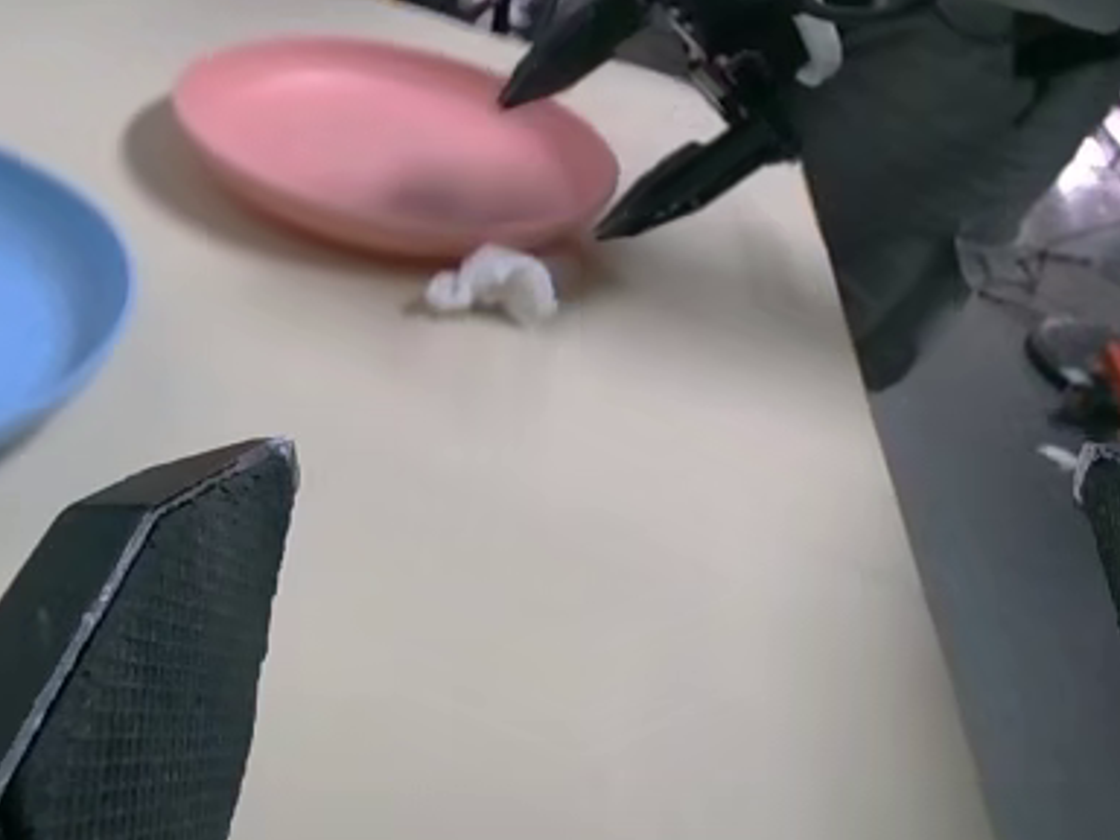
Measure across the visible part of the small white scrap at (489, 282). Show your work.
Real size ≈ 4.5 cm
Opposite edges: (436, 275), (554, 291)
Size in pixels = √((554 − 436)² + (291 − 275)²) = 119 px
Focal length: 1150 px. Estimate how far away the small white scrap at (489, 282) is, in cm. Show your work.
Depth = focal length × real size ÷ size in pixels = 1150 × 4.5 ÷ 119 = 43.5 cm
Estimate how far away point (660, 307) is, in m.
0.465
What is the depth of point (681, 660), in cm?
30.8
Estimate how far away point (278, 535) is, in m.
0.100
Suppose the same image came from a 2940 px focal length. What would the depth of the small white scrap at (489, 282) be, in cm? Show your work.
Depth = focal length × real size ÷ size in pixels = 2940 × 4.5 ÷ 119 = 111.2 cm
